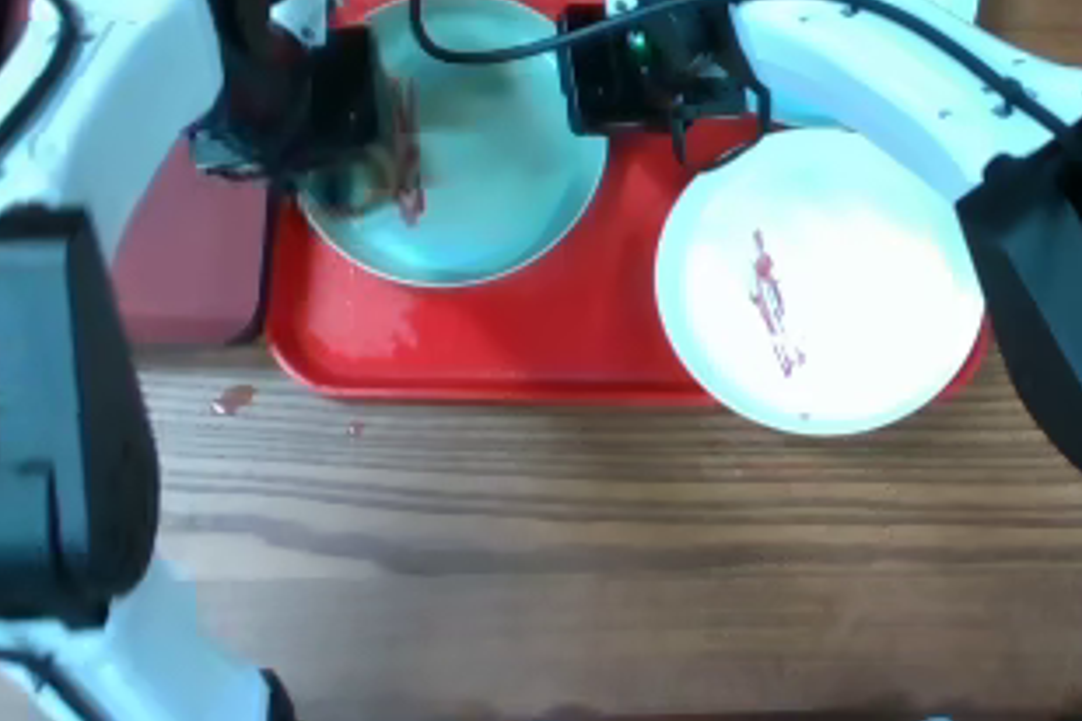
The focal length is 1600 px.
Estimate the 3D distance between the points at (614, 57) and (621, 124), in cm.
3.5
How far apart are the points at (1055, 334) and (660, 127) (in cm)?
37.3
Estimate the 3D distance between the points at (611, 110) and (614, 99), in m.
0.006
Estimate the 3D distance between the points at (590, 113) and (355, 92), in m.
0.120
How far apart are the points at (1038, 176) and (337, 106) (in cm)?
41.9
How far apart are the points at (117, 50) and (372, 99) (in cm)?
24.2
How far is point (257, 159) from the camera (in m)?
0.820
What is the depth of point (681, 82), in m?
0.808
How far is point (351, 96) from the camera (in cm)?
81.8
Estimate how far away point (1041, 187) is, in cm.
52.1
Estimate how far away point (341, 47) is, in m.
0.825
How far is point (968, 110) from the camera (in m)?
0.564
